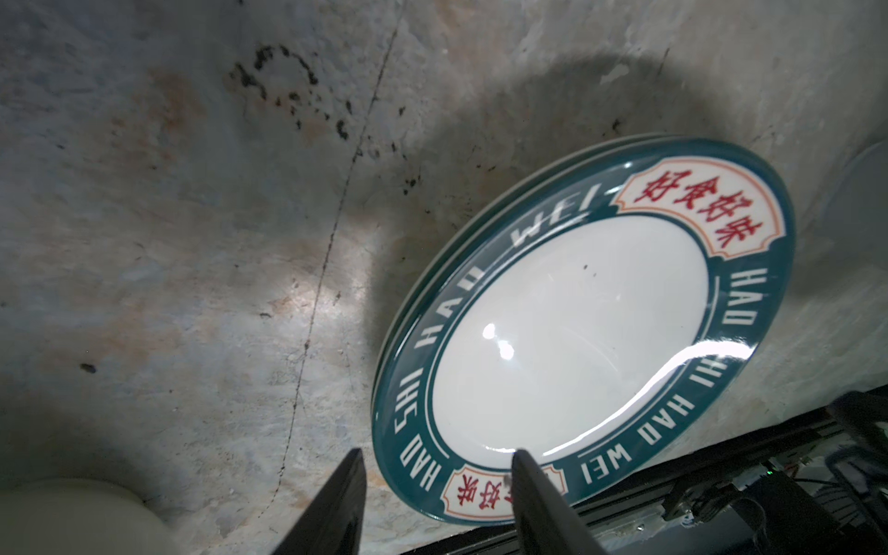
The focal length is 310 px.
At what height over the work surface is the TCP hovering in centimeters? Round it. About 5 cm.
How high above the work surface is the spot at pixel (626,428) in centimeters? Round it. About 2 cm.
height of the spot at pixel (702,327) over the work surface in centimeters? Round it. About 2 cm.
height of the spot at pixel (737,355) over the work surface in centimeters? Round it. About 3 cm.
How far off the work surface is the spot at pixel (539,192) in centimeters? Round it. About 3 cm.
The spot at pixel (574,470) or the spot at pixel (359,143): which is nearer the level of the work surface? The spot at pixel (359,143).
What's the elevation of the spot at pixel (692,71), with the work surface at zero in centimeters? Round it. About 0 cm.
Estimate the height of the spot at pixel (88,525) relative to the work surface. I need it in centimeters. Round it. About 3 cm.
